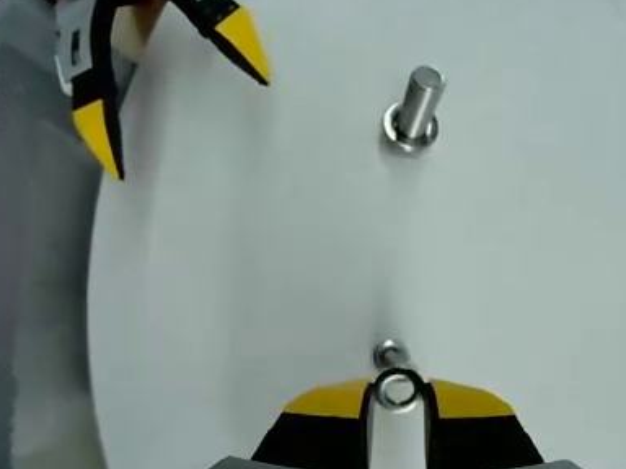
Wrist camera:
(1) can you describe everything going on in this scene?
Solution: a gripper with black and yellow fingers is holding a small metal ring near a shiny metal piece on a white surface. another bolt-like metal post stands farther up with a ring around its base. a second pair of black and yellow fingers reaches in from the top left, and there's a blurry grey area along the left side.
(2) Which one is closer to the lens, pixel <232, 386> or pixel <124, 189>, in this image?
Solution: Pixel <232, 386> is nearer the lens.
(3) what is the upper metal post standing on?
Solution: it's standing on the white surface.
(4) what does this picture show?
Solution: a close-up of two black and yellow grippers working with small silver metal parts on a white surface.
